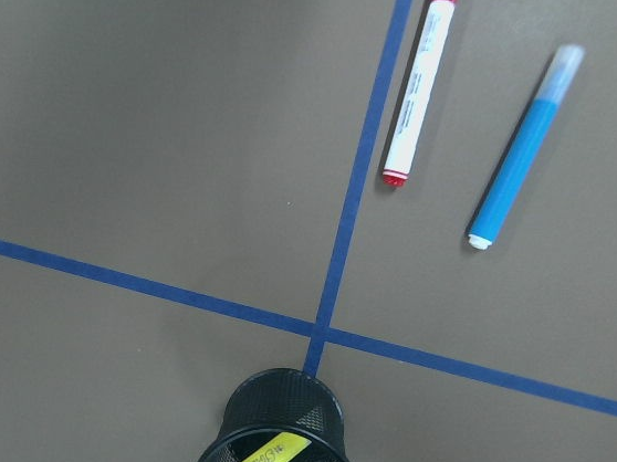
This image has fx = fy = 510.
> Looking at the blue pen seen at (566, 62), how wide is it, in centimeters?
approximately 1.6cm
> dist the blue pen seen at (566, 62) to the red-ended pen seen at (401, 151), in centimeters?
approximately 11.5cm
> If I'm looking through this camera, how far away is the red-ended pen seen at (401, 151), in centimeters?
approximately 32.2cm
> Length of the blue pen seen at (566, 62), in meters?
approximately 0.138m
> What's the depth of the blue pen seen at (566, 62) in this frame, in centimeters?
approximately 31.5cm
